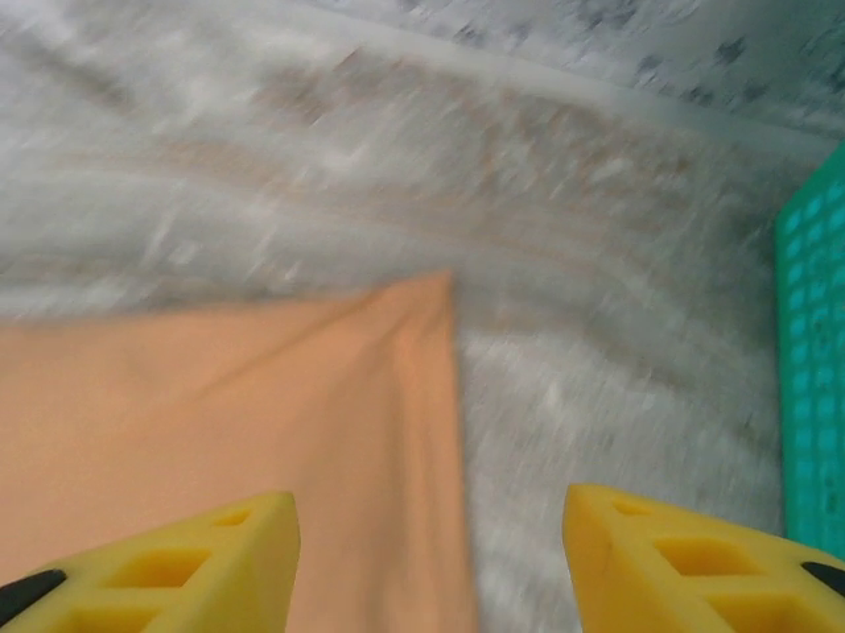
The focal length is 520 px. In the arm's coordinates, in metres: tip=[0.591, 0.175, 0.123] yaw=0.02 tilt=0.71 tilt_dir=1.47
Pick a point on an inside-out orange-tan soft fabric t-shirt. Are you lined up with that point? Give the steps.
Inside-out orange-tan soft fabric t-shirt: pixel (148, 421)
Spot straight below the gripper: (402, 484)
Offset right in the image ≈ -0.090 m
Offset up in the image ≈ 0.024 m
Image right, in the arm's axes = (cos(yaw), sin(yaw)) = (cos(0.02), sin(0.02)) = (1.000, 0.020)
Image up, in the arm's axes = (-sin(yaw), cos(yaw)) = (-0.020, 1.000)
Move = offset right · image right + offset up · image up = -0.090 · (1.000, 0.020) + 0.024 · (-0.020, 1.000) = (-0.090, 0.022) m
Target = tip + move = (0.591, 0.175) + (-0.090, 0.022) = (0.501, 0.197) m
Distance to move = √((-0.090)² + 0.022²) = 0.093 m
Lined up (within 0.02 m)? 0.093 ≥ 0.02, so no
